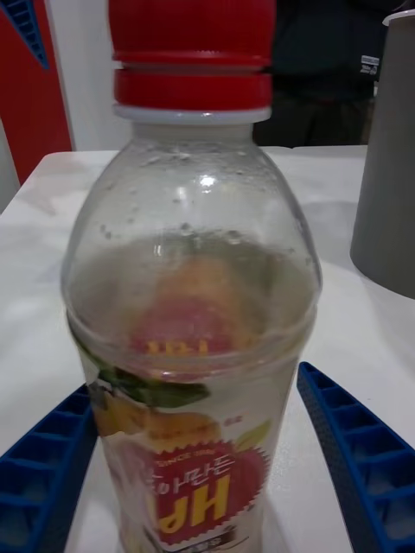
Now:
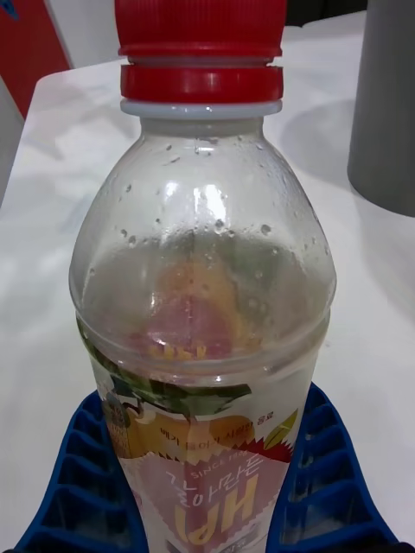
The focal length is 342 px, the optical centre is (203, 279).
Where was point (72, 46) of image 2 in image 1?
[78, 146]
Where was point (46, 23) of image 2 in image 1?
[60, 125]
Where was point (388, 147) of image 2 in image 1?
[400, 226]
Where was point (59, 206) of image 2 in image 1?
[43, 255]
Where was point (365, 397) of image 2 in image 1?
out of view
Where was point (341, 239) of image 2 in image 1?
[355, 316]
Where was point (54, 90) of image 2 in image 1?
[59, 162]
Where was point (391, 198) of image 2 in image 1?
[401, 280]
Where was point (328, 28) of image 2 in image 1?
[314, 151]
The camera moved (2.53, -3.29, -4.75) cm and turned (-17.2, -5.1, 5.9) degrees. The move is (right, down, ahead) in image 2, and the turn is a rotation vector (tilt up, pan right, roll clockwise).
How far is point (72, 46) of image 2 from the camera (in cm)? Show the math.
In image 1: (78, 146)
Lens distortion: too large to triangulate
Estimated depth: about 184.8 cm
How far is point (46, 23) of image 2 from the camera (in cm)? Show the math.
In image 1: (60, 125)
Lens distortion: too large to triangulate
Estimated depth: about 154.7 cm
